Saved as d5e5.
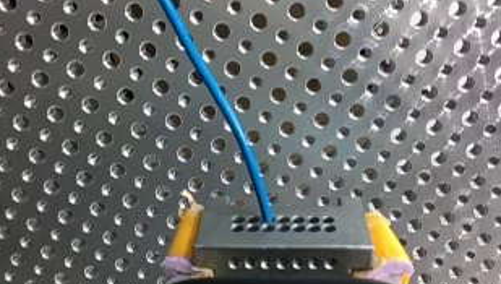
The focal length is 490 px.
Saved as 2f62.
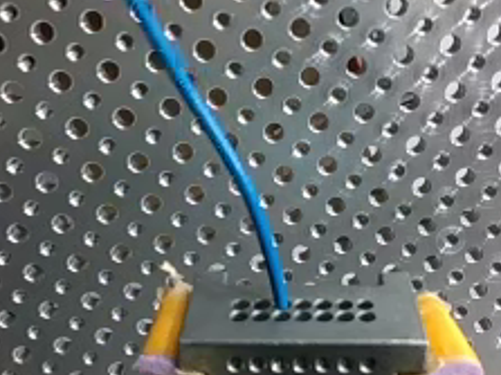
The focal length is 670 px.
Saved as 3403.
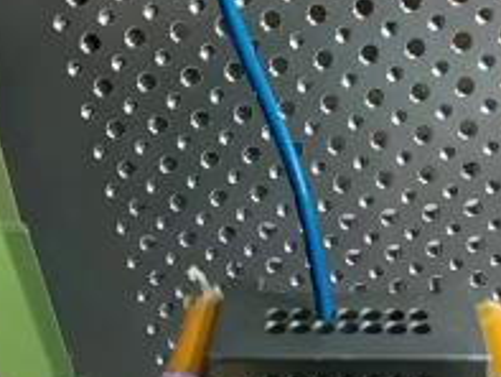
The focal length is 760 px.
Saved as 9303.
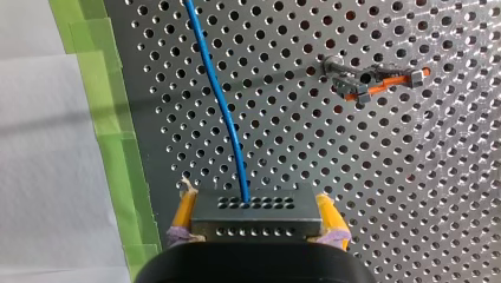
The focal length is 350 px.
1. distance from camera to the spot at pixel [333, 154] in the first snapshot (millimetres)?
280 mm
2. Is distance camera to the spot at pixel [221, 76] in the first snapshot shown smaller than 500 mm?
yes
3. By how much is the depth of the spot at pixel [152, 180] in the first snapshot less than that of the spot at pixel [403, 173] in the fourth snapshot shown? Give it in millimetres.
64 mm
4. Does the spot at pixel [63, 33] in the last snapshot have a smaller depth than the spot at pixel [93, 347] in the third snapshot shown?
yes
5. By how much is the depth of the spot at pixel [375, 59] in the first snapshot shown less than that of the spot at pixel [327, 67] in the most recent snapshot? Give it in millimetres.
62 mm
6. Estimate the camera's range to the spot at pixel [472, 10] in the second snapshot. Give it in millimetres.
279 mm
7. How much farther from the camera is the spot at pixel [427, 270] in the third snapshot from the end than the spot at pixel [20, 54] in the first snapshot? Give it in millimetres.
53 mm
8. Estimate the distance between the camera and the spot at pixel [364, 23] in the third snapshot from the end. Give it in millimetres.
277 mm
